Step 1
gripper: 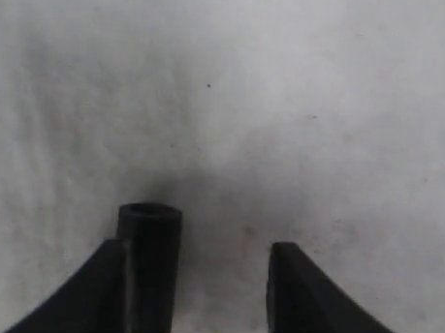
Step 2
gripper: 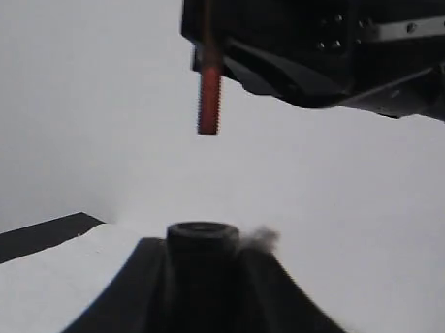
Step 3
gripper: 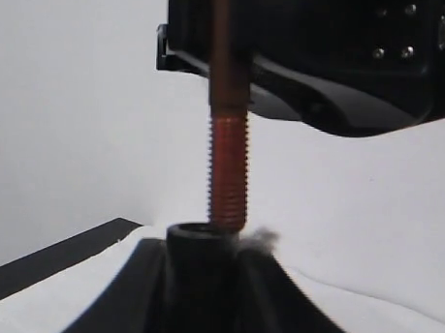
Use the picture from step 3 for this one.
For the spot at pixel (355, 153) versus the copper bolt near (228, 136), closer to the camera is the copper bolt near (228, 136).
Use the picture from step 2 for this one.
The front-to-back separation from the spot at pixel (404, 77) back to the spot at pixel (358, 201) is 46cm.
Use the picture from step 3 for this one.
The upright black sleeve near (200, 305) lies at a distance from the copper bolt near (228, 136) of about 4cm.
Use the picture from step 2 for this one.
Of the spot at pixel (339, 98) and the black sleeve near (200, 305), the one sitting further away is the spot at pixel (339, 98).
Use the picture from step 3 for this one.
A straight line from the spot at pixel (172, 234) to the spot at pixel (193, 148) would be 70cm long.
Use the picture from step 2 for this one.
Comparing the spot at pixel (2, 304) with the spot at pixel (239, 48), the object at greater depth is the spot at pixel (2, 304).
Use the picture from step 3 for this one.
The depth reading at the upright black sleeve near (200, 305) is 10cm.
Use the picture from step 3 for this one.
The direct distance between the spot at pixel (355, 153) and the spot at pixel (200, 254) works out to 62cm.
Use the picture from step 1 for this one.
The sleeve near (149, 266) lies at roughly 12cm from the camera.
